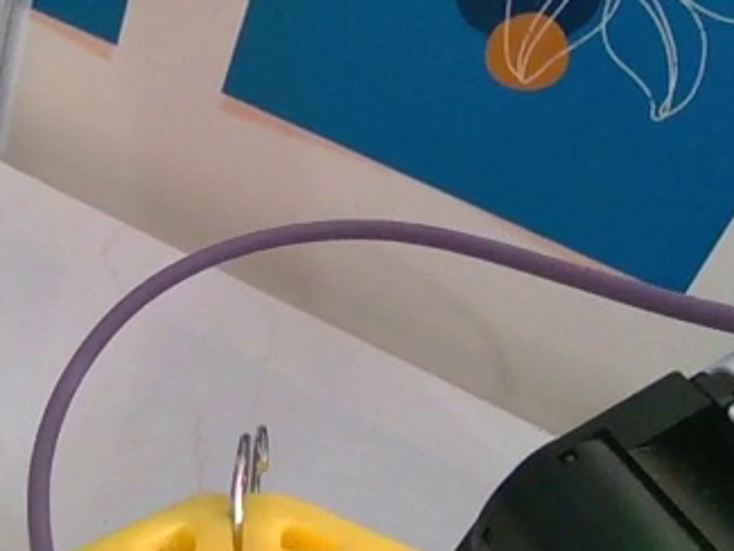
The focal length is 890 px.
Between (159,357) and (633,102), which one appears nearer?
(159,357)

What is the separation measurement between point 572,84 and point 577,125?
32mm

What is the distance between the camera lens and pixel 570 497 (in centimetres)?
21.7

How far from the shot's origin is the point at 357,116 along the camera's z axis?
2.484 ft

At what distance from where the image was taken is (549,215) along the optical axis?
75.0 centimetres

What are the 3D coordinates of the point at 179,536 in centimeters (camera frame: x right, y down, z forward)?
(-1.7, 2.4, 8.2)

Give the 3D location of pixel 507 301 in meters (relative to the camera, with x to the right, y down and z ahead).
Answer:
(0.117, 0.021, 0.789)

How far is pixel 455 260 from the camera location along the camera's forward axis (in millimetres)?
787

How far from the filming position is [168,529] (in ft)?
0.27

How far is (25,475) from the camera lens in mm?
512

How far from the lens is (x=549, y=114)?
0.72 m

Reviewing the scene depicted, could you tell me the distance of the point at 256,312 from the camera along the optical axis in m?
0.74

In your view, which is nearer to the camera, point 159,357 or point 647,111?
point 159,357

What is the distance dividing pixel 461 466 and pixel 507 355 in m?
0.16

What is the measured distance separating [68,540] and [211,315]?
0.849 feet

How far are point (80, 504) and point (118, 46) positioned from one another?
0.45m

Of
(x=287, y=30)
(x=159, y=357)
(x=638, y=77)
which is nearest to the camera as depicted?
(x=159, y=357)
